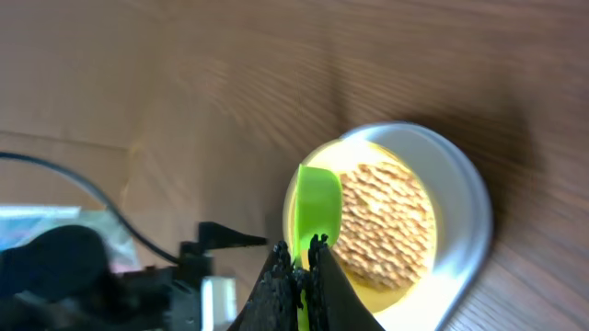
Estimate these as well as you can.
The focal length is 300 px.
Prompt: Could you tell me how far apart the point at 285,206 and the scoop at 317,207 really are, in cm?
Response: 28.0cm

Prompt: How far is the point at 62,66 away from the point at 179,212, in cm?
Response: 47.8cm

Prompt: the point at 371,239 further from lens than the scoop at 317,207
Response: Yes

